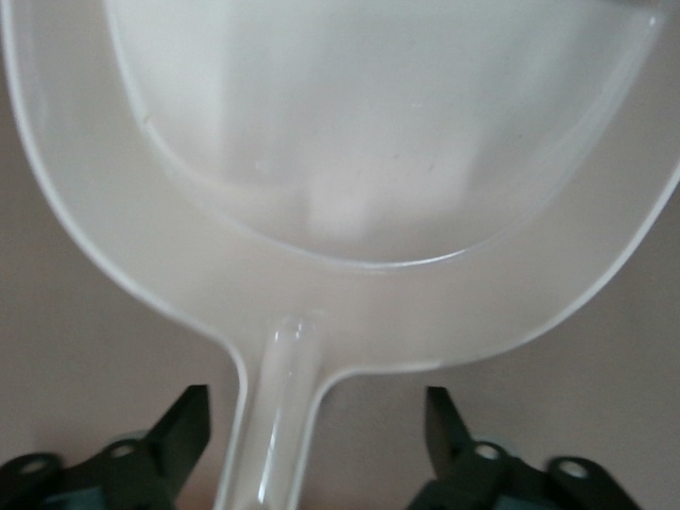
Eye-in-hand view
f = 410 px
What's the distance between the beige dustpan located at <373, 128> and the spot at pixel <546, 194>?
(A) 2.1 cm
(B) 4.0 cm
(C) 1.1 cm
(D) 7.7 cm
(D) 7.7 cm
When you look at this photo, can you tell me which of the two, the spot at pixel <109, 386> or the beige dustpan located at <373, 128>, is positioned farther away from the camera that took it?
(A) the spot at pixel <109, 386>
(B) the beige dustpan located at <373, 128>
(A) the spot at pixel <109, 386>
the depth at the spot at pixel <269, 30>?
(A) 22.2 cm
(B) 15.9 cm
(B) 15.9 cm
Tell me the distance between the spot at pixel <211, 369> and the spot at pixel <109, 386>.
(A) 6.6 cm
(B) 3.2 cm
(A) 6.6 cm
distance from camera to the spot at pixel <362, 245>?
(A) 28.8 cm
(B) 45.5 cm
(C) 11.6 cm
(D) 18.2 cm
(D) 18.2 cm
